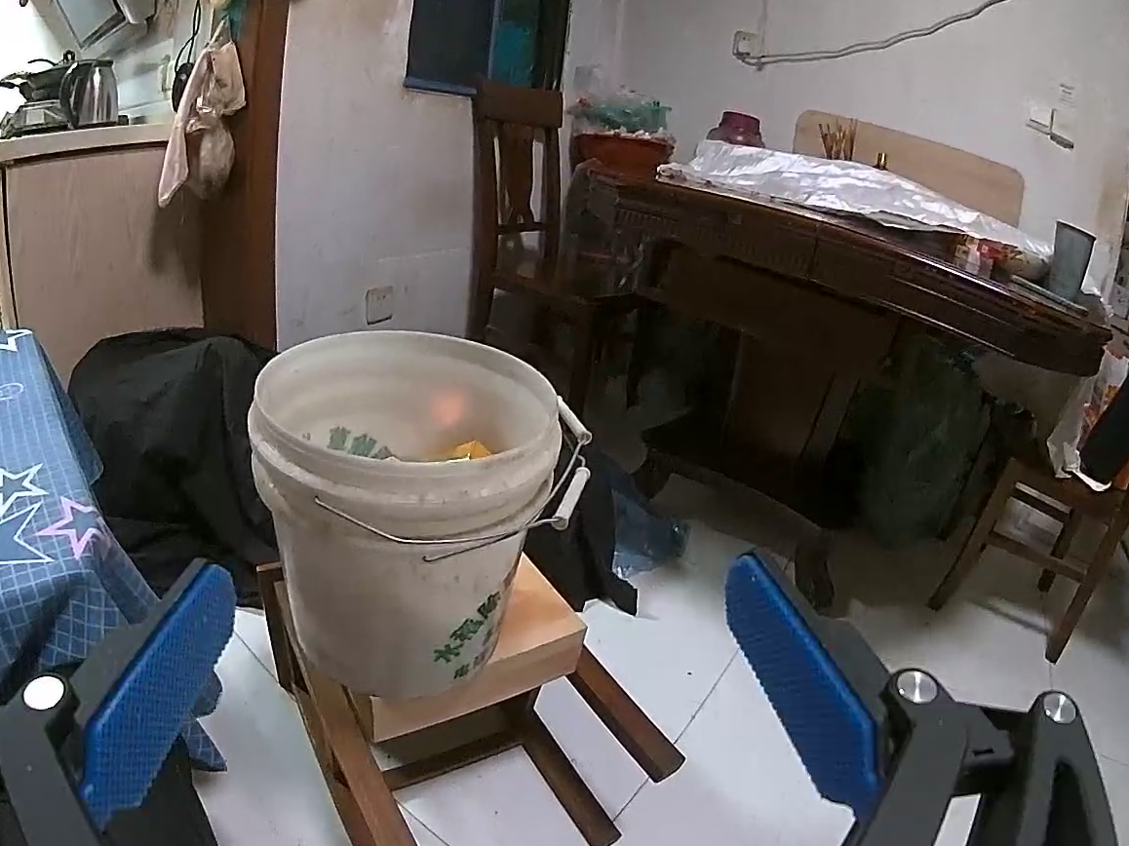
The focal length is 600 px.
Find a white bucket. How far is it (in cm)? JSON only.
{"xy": [349, 412], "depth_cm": 57.7}
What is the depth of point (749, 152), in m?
1.242
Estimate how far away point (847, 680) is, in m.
0.067
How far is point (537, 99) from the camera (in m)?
1.619
